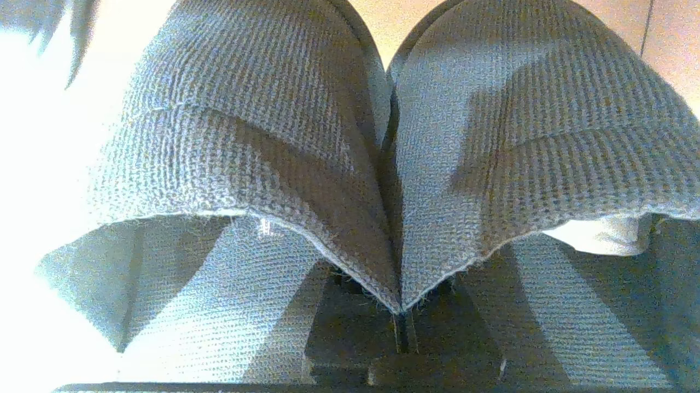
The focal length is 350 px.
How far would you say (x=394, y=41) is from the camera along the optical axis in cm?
25.3

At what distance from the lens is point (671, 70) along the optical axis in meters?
0.201

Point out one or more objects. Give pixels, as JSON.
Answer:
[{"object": "slippers", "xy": [382, 136]}]
